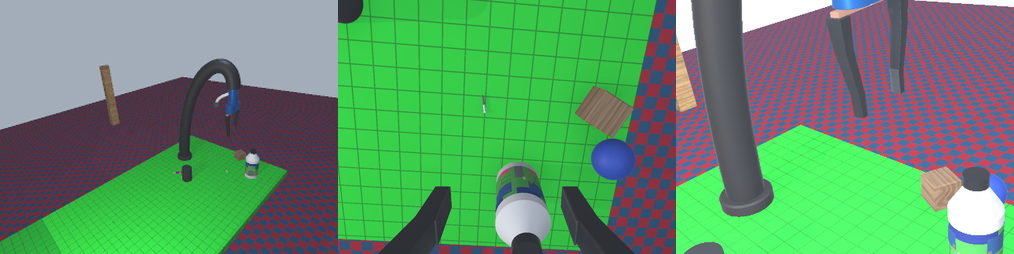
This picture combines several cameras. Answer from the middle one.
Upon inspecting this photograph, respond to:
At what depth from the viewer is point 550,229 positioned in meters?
0.41

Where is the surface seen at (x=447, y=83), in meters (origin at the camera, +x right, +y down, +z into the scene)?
(-0.080, -0.059, 0.343)

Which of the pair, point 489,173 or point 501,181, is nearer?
point 501,181

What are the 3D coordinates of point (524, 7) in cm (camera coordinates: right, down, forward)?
(2.2, -15.0, 31.9)

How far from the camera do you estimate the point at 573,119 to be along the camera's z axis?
36.2 cm

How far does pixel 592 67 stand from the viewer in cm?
34.2

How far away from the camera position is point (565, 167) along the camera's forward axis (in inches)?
15.04

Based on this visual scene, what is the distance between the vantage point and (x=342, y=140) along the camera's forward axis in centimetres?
36.1

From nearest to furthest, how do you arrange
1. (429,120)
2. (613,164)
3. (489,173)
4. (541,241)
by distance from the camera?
(541,241) → (613,164) → (429,120) → (489,173)

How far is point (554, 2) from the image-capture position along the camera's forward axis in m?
0.32

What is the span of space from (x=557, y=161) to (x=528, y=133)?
62 mm

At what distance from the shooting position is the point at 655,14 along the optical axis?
109.7 cm

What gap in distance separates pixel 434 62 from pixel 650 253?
164.7 centimetres

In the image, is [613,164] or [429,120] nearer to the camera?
[613,164]

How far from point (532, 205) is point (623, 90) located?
8.04 inches

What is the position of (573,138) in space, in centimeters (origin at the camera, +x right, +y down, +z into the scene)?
(9.6, 1.7, 37.0)

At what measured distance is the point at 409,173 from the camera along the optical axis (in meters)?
0.38

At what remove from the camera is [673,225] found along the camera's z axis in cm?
140.2

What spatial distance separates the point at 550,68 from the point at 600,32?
77mm

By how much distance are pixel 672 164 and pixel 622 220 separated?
39.4 cm

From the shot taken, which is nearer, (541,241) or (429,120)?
(541,241)

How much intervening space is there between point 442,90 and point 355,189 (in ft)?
0.67

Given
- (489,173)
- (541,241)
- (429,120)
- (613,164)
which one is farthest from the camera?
(489,173)
